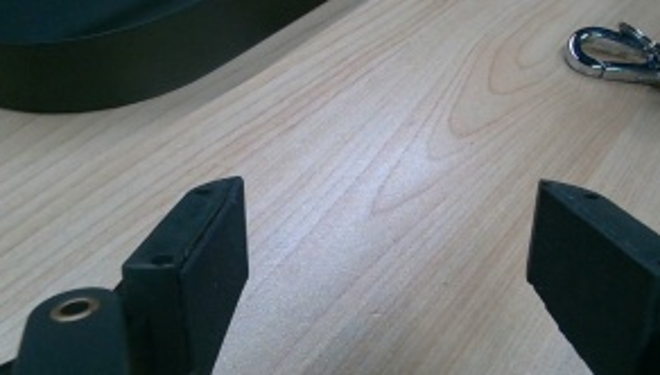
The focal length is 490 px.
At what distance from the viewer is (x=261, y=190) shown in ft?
0.527

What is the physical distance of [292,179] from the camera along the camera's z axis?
163 millimetres

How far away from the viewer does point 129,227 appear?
0.499ft

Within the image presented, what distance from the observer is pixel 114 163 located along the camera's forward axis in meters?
0.168

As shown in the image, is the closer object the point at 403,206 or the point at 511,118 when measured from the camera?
the point at 403,206

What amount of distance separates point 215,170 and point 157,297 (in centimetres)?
10.1

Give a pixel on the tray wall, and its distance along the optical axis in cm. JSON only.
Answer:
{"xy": [89, 84], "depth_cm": 17.4}

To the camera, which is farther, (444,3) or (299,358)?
(444,3)

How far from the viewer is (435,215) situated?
154 mm

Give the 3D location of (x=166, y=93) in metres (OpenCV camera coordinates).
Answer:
(-0.063, -0.036, 0.189)

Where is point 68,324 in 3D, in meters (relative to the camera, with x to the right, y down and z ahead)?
(-0.033, 0.017, 0.063)

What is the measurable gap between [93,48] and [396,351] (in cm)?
13.7

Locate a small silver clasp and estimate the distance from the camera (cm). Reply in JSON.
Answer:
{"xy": [624, 55], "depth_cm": 19.5}

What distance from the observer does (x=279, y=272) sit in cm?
14.2

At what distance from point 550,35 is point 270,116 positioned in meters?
0.129

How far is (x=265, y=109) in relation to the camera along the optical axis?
184 millimetres

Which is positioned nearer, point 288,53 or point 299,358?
point 299,358

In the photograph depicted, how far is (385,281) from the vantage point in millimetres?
140

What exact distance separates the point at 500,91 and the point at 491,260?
7.7cm
